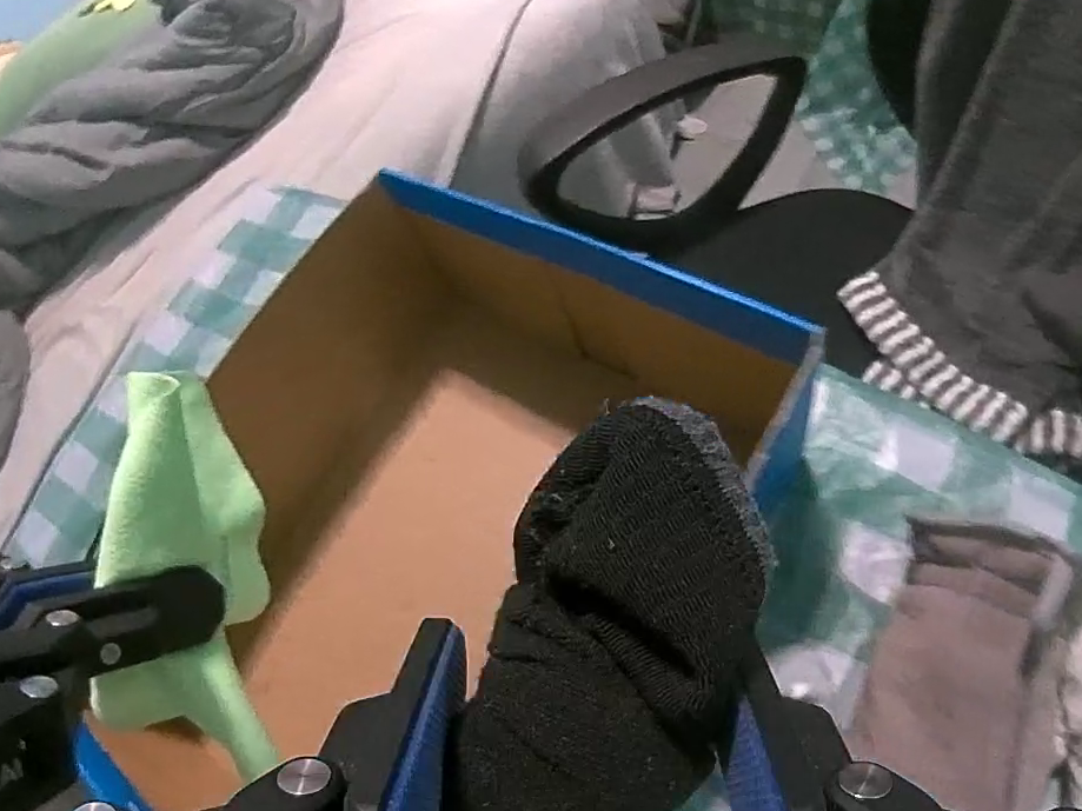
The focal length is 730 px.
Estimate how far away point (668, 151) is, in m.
1.276
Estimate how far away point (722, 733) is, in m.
0.100
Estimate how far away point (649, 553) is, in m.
0.101
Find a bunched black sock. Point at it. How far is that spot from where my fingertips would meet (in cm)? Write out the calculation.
Where the fingertips would meet: at (591, 664), depth ≈ 12.9 cm
Bunched black sock: at (617, 619), depth ≈ 10.1 cm
Forward = object depth - fingertip depth = 10.1 - 12.9 = -2.8 cm
Right of the fingertips ≈ 0.3 cm
Down from the fingertips ≈ -1.4 cm
Total distance = sqrt(forward^2 + right^2 + down^2) = sqrt((-2.8)^2 + 0.3^2 + (-1.4)^2) = 3.1 cm
